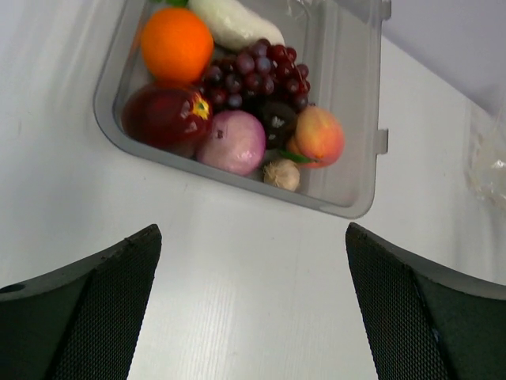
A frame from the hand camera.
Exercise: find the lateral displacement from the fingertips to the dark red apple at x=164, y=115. The left-right offset of the dark red apple at x=164, y=115 with respect to the end effector is 3.0 in left.
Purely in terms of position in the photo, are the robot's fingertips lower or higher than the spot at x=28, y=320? The robot's fingertips are higher in the photo.
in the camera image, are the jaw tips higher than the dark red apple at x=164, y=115 No.
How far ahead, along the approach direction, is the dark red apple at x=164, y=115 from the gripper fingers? Moving straight along its axis, the tool tip reaches the level of the dark red apple at x=164, y=115 after 5.5 in.
